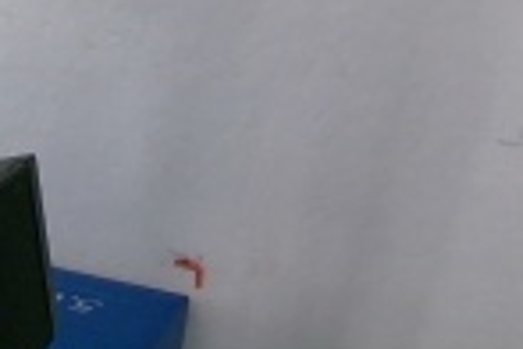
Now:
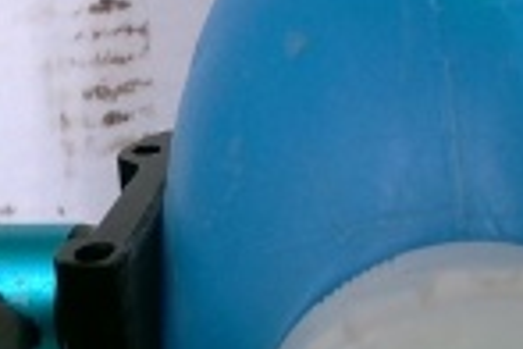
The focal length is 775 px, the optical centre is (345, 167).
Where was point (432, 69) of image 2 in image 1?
moved
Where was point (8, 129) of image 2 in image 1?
out of view
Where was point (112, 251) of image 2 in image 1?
on the gripper
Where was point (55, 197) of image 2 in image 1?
out of view
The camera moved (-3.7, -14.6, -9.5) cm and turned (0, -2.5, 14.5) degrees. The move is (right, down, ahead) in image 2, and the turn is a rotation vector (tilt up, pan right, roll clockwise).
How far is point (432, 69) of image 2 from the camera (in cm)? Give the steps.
In image 1: it moved, so can't triangulate
Depth ≈ 8.1 cm
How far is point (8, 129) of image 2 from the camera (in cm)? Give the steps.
In image 1: out of view, so can't triangulate
Depth ≈ 31.5 cm
